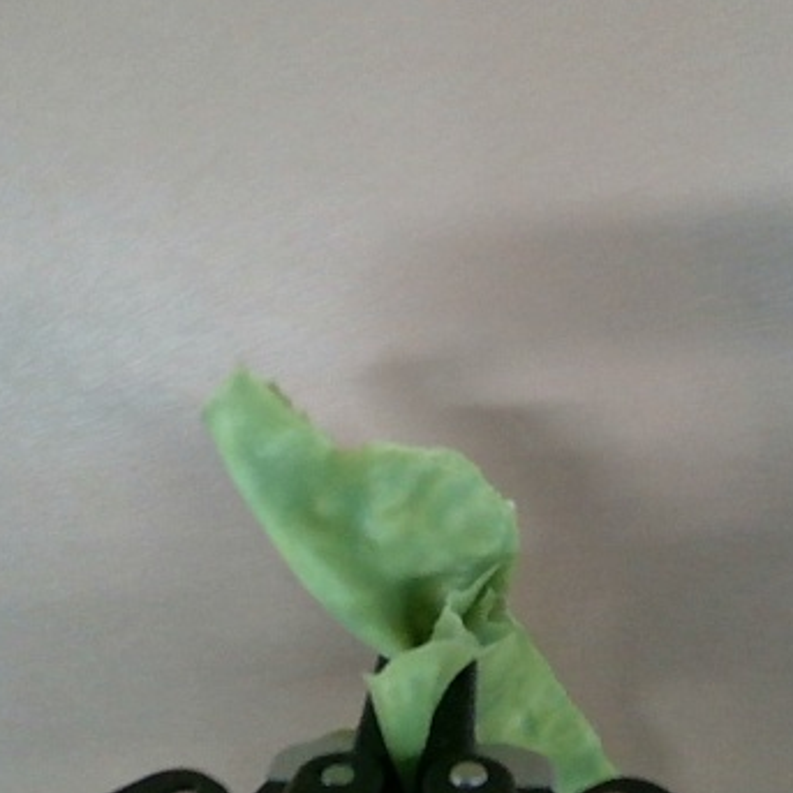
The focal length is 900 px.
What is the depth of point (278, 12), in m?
0.20
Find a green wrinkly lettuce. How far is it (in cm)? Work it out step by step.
Position in the image: (405, 542)
Endpoints: (339, 623), (514, 523)
Size in pixels = sqrt((514 - 339)**2 + (623 - 523)**2) = 202 px
Actual size ~ 3.5 cm
Depth = focal length * actual size / size in pixels = 900 * 3.5 / 202 = 15.6 cm
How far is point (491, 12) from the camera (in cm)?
19.9
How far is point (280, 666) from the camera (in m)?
0.21
